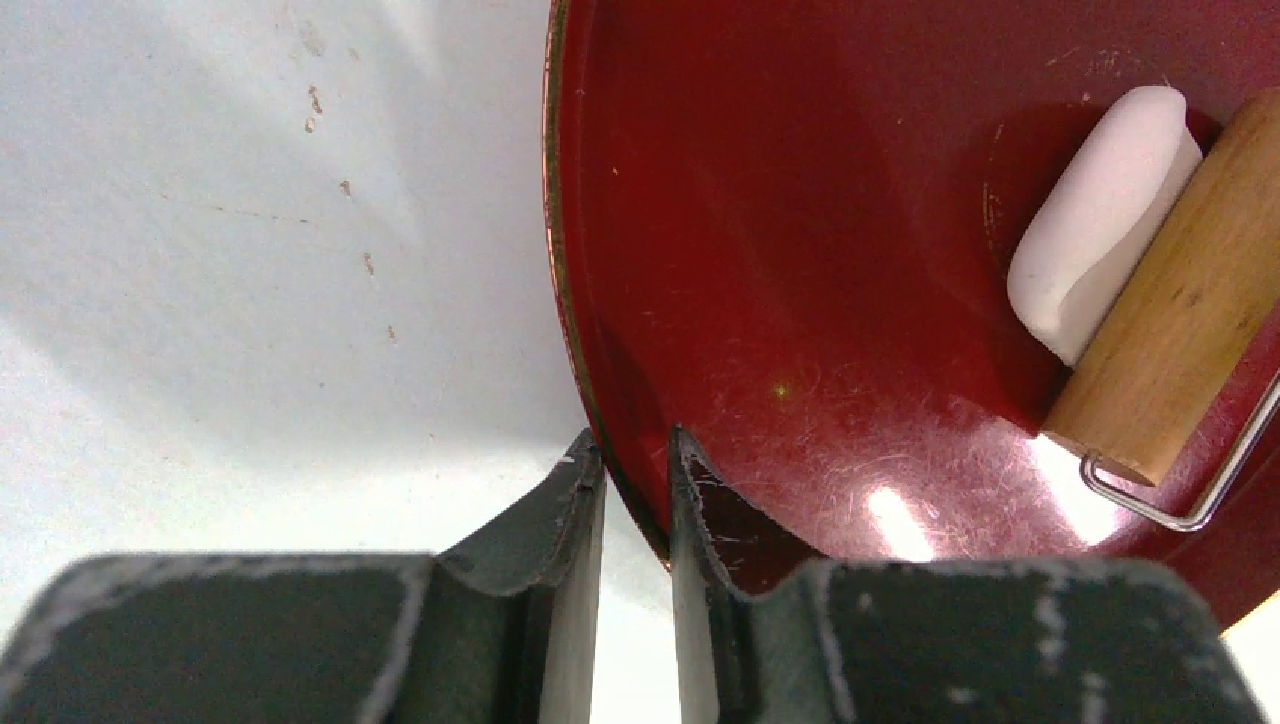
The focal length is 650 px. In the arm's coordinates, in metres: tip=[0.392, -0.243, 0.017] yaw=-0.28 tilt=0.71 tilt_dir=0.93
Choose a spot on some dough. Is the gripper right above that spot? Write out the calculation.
Dough: pixel (1099, 227)
Spot straight below the gripper: (637, 445)
Error right in the picture ≈ 0.116 m
Error up in the picture ≈ 0.048 m
Picture right, in the arm's axes = (cos(yaw), sin(yaw)) = (cos(-0.28), sin(-0.28)) = (0.961, -0.276)
Picture up, in the arm's axes = (-sin(yaw), cos(yaw)) = (0.276, 0.961)
Move = error right × picture right + error up × picture up = 0.116 × (0.961, -0.276) + 0.048 × (0.276, 0.961) = (0.125, 0.014) m
Target = tip + move = (0.392, -0.243) + (0.125, 0.014) = (0.517, -0.229) m
Length of the move = √(0.125² + 0.014²) = 0.126 m
Lined up (within 0.02 m)? 0.126 ≥ 0.02, so no
